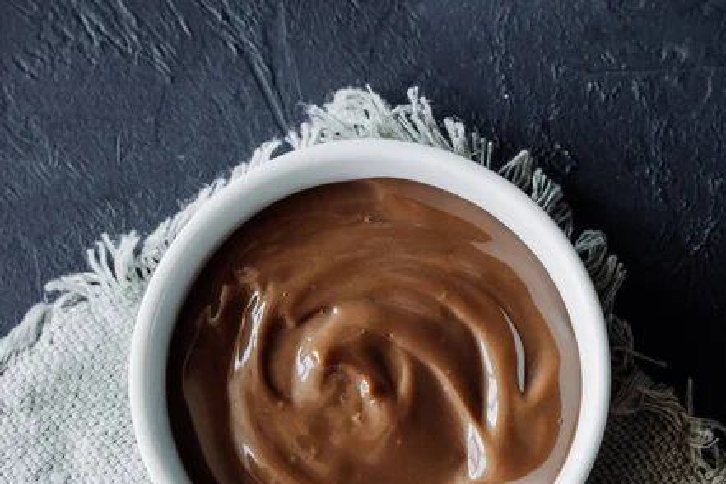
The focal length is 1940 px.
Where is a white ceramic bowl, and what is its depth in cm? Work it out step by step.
Location: (292, 183)
Opposite edges: (144, 460), (578, 262)
Span in the image = √((578 − 144)² + (460 − 262)²) = 477 px
Real span ≈ 11.4 cm
Depth = focal length × real span ÷ span in the image = 1940 × 11.4 ÷ 477 = 46.4 cm
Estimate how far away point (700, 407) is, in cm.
53.2
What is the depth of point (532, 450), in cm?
46.5
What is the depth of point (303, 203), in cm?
47.0
